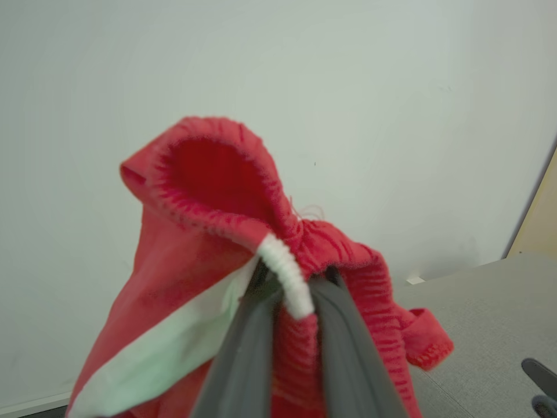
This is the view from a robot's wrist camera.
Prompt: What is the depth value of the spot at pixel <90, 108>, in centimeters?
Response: 45.6 centimeters

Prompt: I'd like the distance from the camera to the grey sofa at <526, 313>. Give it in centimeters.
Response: 59.1 centimeters

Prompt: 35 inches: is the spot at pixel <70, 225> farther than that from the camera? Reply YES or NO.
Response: NO

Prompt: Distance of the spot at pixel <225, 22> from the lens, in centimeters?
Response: 50.6 centimeters

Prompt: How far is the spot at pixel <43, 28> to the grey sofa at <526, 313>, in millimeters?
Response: 1043 millimeters

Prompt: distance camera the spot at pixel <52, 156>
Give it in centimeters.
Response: 45.2 centimeters

